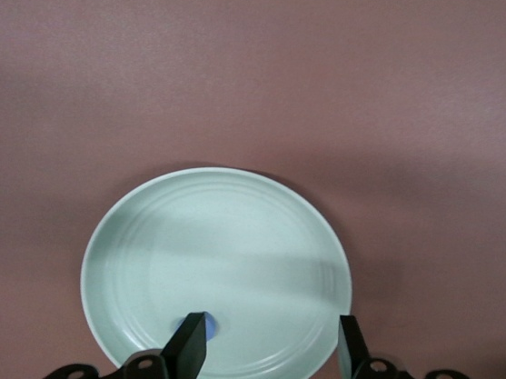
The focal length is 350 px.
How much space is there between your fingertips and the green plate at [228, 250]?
roughly 4.9 inches
